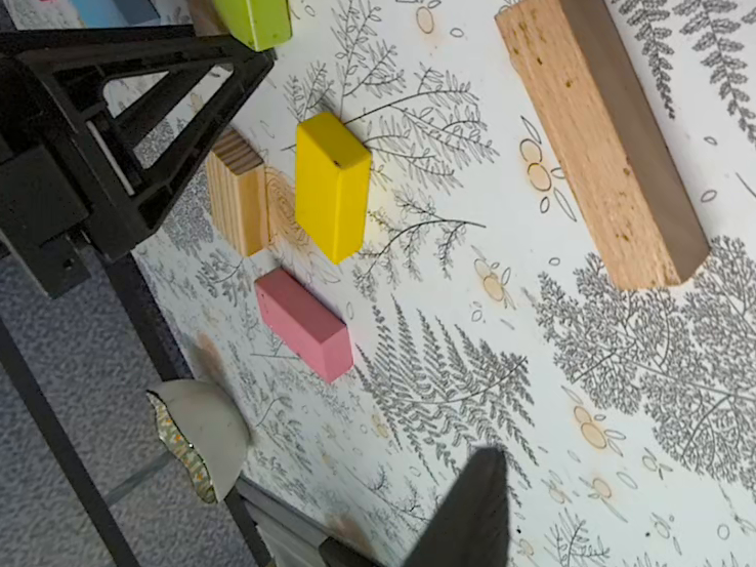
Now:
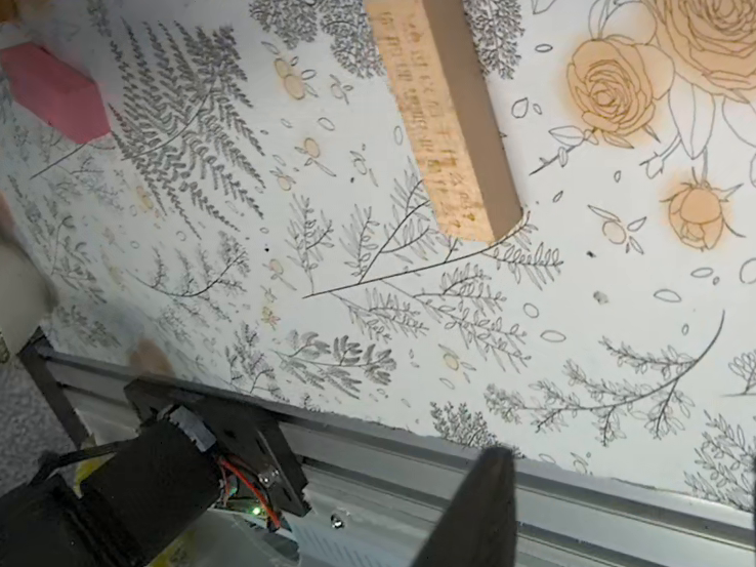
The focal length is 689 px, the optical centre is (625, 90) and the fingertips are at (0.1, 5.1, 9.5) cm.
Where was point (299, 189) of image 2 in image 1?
[574, 508]
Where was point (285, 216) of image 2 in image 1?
[549, 519]
